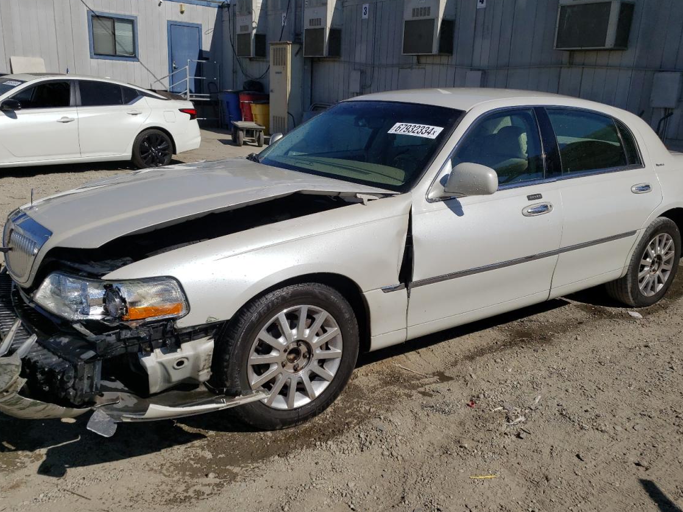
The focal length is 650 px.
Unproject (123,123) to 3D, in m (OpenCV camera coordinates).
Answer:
(-3.36, -2.04, 10.11)

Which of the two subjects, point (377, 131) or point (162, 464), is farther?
point (377, 131)

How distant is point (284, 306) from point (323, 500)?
2.93ft

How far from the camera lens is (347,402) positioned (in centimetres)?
366

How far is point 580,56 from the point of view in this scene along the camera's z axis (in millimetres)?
10389

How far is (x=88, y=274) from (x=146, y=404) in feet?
2.13

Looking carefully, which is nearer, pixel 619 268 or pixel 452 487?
pixel 452 487

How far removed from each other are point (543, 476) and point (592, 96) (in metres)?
8.75

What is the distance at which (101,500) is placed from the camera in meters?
2.79

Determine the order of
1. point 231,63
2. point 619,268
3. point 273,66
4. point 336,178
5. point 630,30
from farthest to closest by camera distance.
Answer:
point 231,63, point 273,66, point 630,30, point 619,268, point 336,178

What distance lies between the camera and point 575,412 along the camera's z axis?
3599 mm

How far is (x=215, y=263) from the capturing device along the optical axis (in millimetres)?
2928

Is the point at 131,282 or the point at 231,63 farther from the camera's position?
the point at 231,63

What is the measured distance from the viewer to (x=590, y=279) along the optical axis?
4673mm

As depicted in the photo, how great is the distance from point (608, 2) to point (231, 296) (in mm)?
8652

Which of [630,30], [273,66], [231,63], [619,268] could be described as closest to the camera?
[619,268]

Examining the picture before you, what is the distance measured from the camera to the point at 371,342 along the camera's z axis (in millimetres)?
3585

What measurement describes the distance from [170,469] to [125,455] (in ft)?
0.87

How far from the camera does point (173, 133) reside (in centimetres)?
1078

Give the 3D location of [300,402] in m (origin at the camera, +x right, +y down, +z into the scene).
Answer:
(-0.21, 0.75, 3.34)

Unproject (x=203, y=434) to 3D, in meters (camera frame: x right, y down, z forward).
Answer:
(-0.70, 0.91, 3.31)

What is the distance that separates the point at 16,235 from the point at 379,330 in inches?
78.3

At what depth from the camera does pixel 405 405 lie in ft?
11.9
